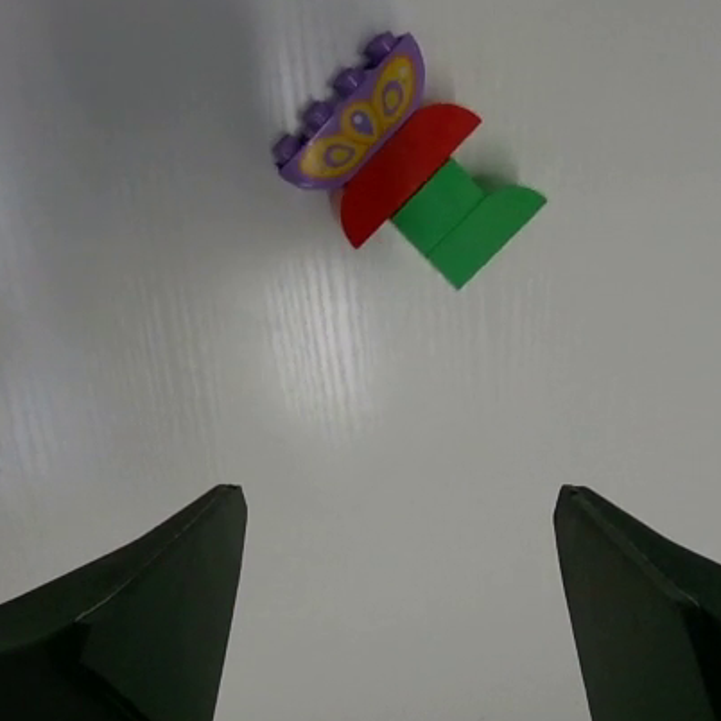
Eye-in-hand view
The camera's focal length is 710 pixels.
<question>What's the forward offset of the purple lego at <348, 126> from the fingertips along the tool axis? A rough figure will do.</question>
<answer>Around 14 cm.</answer>
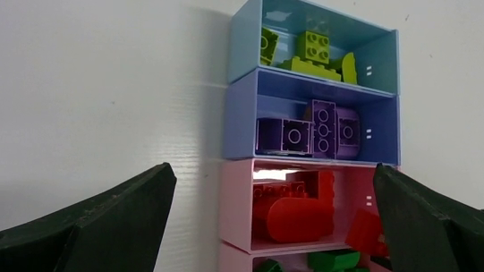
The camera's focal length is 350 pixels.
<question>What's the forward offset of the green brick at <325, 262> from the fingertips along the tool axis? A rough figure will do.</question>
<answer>Around 4 cm.</answer>
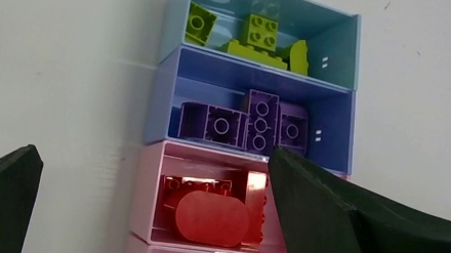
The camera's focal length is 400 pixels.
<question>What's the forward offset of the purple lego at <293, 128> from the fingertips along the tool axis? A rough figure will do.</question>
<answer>Around 15 cm.</answer>
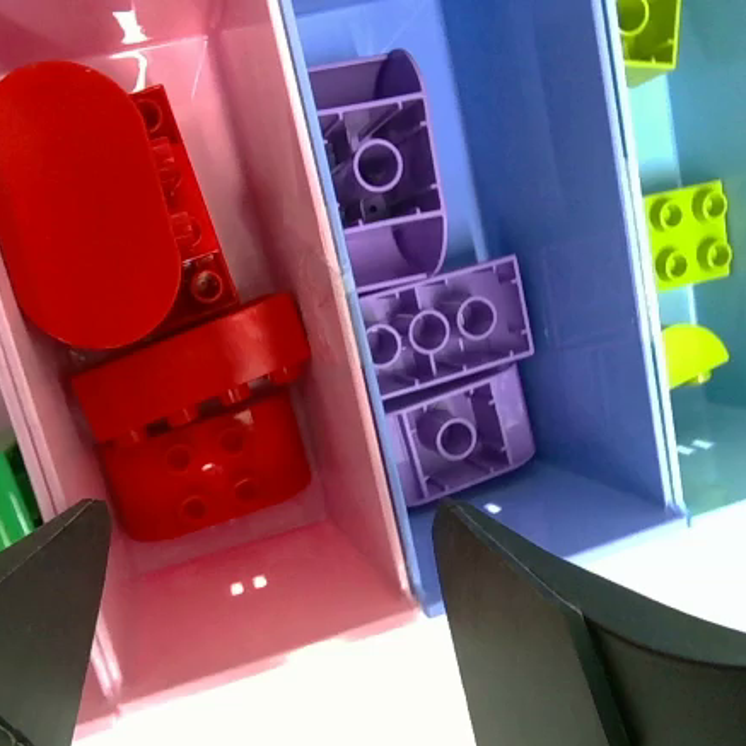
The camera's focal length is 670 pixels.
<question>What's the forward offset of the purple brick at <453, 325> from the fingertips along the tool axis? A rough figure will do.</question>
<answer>Around 7 cm.</answer>
